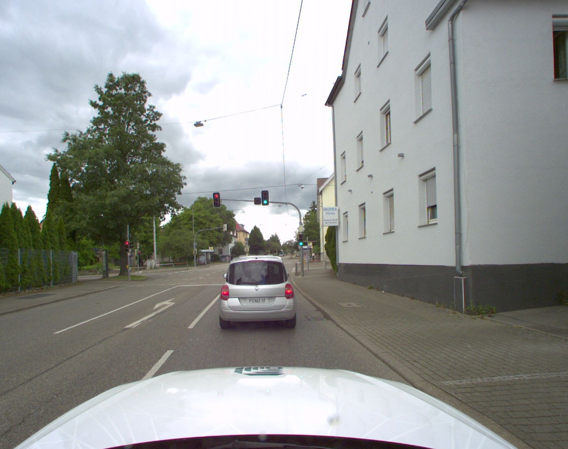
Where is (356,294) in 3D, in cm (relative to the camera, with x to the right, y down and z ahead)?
(248, 243, 1054)

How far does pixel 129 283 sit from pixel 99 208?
5761 millimetres

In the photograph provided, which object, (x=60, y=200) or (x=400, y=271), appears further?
(x=60, y=200)

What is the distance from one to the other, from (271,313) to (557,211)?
22.1 feet

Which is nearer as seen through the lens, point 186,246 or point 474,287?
point 474,287

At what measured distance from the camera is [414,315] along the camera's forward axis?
6.82m

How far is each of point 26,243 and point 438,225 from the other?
17.5 m

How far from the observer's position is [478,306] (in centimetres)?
676

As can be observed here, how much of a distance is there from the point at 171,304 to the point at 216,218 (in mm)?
55287

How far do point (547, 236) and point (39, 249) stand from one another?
19941 millimetres

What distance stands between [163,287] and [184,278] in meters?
7.43

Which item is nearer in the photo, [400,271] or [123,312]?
[123,312]

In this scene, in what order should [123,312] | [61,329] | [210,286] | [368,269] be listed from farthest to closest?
[210,286]
[368,269]
[123,312]
[61,329]

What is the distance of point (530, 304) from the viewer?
692 centimetres

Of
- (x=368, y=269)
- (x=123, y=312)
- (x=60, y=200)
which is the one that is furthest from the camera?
(x=60, y=200)

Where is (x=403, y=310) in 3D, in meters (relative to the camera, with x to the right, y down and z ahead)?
(2.91, 2.12, 7.47)

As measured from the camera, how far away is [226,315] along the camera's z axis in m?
5.70

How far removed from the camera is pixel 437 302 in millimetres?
7825

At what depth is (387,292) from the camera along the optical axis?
34.8 feet

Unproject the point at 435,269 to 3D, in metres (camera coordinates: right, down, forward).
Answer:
(3.86, 1.19, 8.03)

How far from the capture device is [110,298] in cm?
1184

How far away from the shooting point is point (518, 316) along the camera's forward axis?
638 centimetres

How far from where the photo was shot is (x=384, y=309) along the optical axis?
7.58 metres
